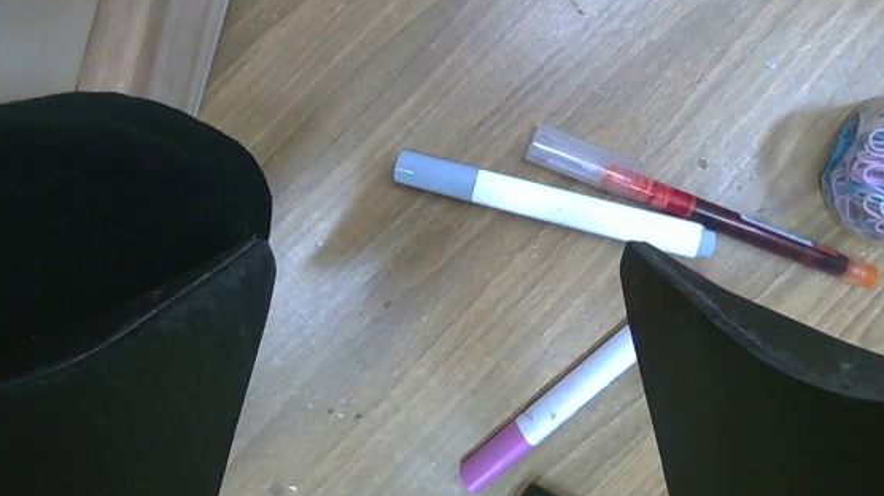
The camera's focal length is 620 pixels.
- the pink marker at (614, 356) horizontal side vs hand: Right
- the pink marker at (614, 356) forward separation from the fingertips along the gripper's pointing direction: 2 centimeters
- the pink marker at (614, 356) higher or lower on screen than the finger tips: Lower
